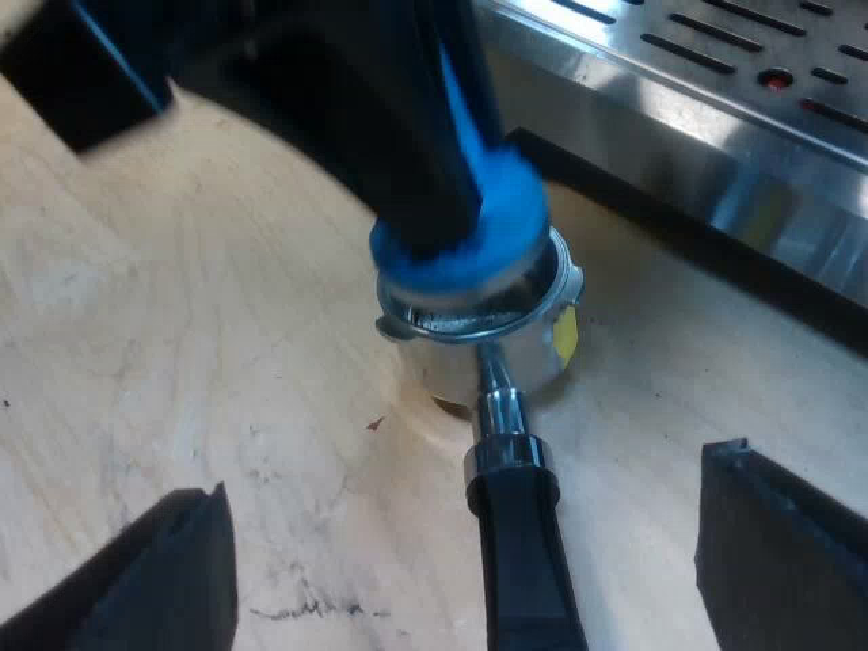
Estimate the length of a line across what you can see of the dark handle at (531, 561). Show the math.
Real size ~ 2.1 cm
Endpoints: (483, 568), (565, 557)
Apparent size = sqrt((565 - 483)**2 + (568 - 557)**2) = 83 px
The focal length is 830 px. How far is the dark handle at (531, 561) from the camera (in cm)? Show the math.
Depth = focal length * real size / apparent size = 830 * 2.1 / 83 = 21.0 cm
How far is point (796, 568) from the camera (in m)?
0.085
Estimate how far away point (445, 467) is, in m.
0.256
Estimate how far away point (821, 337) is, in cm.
26.8
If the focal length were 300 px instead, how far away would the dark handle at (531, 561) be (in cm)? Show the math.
Depth = focal length * real size / apparent size = 300 * 2.1 / 83 = 7.6 cm
